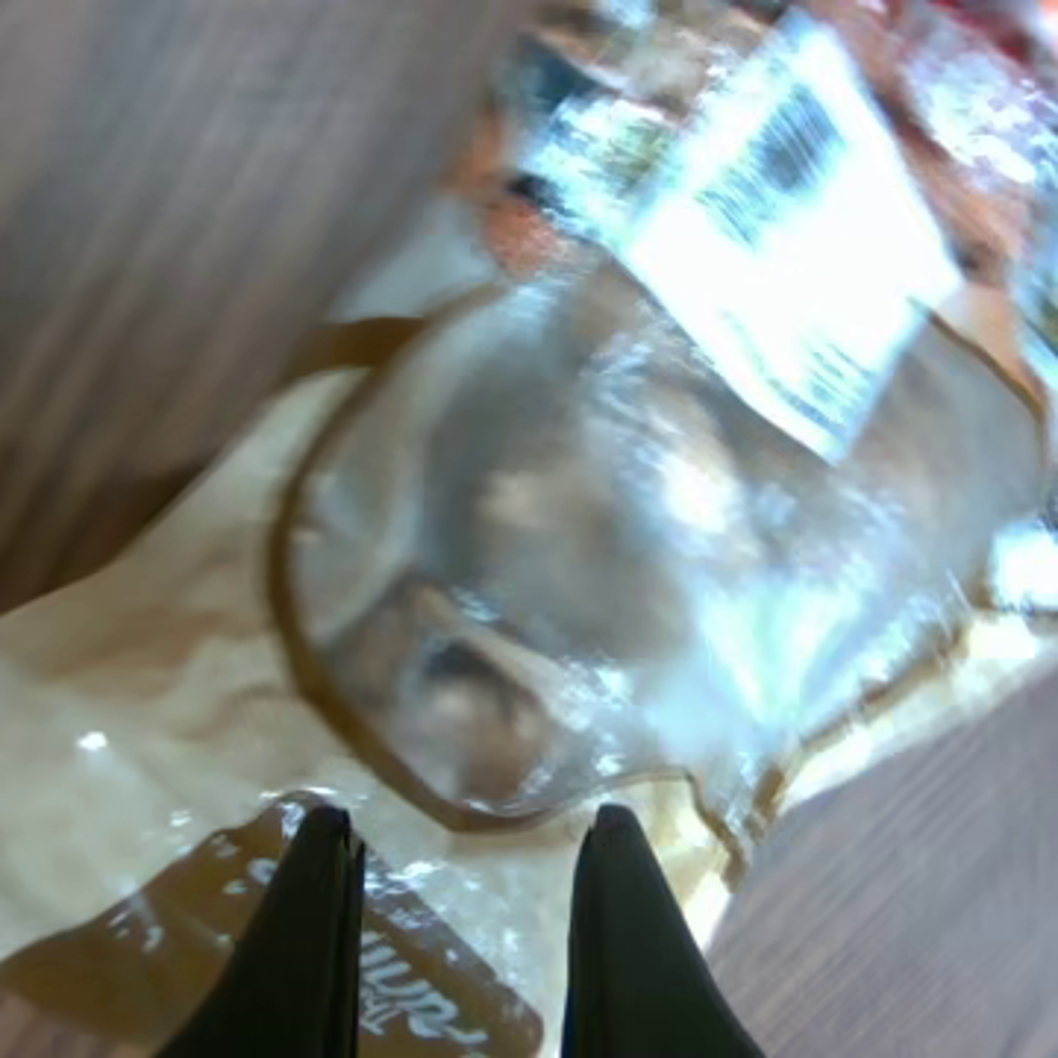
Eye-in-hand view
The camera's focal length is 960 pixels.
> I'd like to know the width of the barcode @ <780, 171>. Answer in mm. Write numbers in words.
Eleven millimetres
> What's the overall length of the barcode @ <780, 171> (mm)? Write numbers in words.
Twenty millimetres
